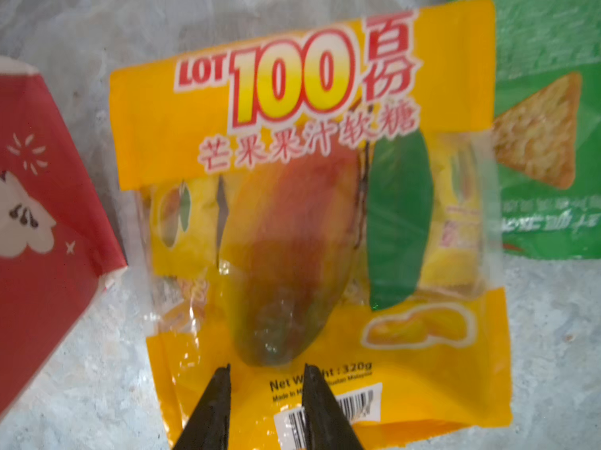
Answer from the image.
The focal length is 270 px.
- Sweeping your eyes across this photo in one direction, from which side, left or right, should you start so that the green packet near (578, 101) is seen before the yellow snack packet near (310, 159)?
= right
- For someone facing the camera, would it be right to tell them the yellow snack packet near (310, 159) is on their right compared to the green packet near (578, 101)?
= yes
